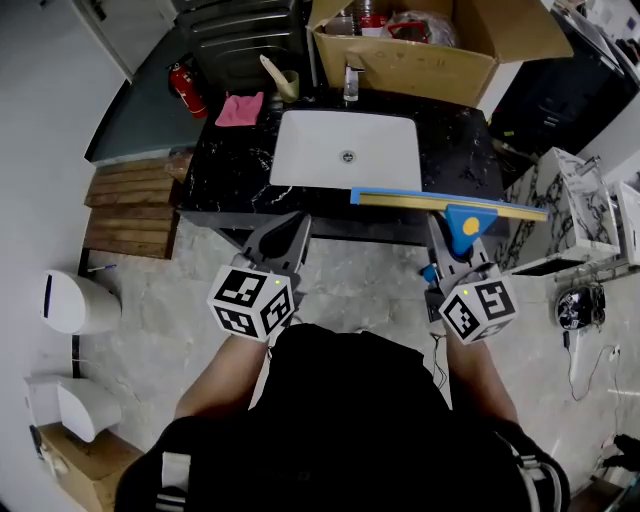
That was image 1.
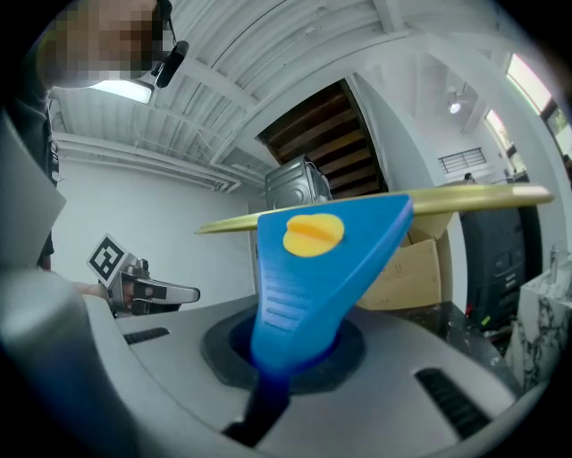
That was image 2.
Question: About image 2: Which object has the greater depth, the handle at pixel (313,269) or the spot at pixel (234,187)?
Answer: The spot at pixel (234,187)

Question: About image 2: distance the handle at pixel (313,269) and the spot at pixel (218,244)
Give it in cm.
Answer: 247 cm

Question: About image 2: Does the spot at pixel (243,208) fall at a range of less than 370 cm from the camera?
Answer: Yes

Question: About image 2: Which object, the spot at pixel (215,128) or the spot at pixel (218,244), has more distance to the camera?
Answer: The spot at pixel (218,244)

